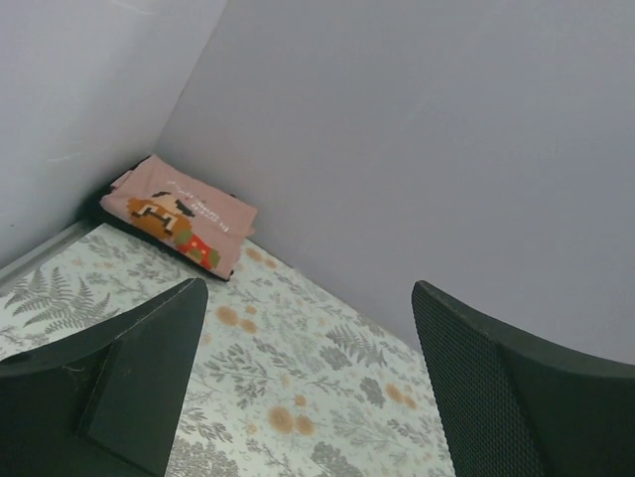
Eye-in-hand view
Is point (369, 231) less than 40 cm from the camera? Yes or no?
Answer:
no
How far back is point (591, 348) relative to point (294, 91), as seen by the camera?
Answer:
17.6 cm
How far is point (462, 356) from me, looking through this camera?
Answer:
9.9 cm
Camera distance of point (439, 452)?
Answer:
68.9 cm
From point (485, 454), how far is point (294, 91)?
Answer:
71.6 cm
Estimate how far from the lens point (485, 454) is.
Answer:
8.7 cm
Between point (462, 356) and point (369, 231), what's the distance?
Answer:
73.7 cm
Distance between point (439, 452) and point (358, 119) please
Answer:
62.1 cm
